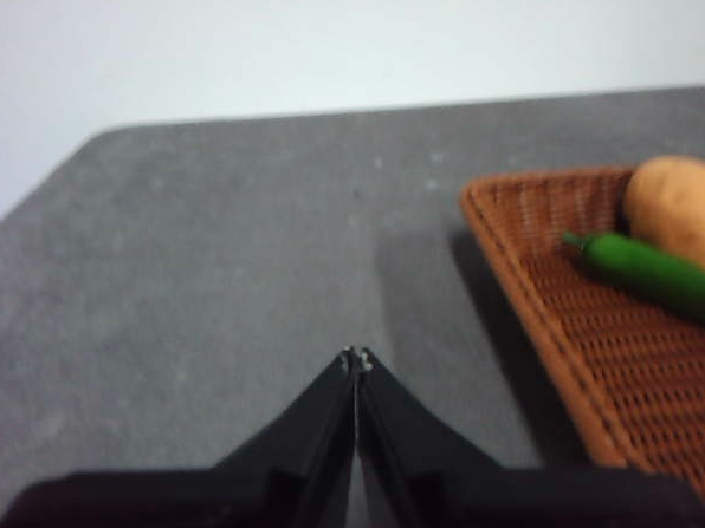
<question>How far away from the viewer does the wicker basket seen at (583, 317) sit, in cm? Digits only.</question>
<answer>32.3</answer>
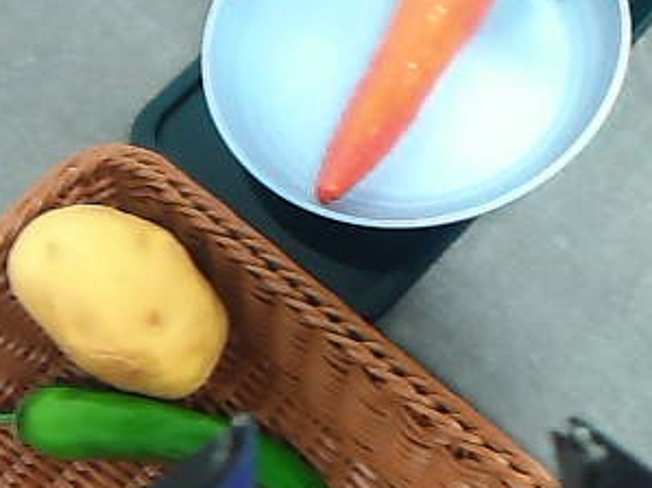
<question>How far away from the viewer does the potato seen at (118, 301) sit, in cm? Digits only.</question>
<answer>38.6</answer>
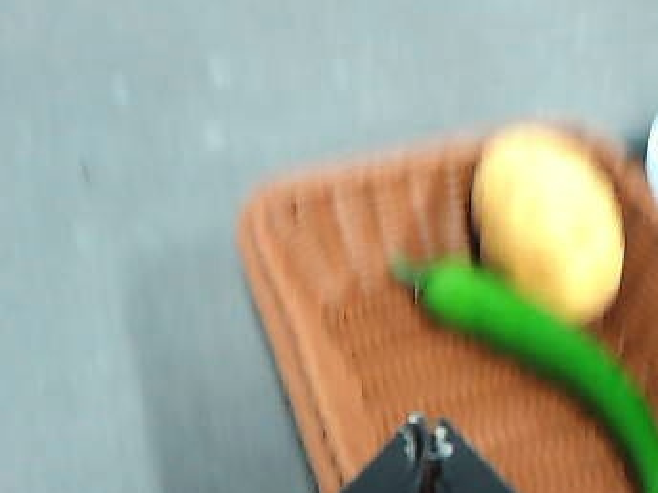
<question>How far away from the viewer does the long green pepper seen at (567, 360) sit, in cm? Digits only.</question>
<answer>35.8</answer>
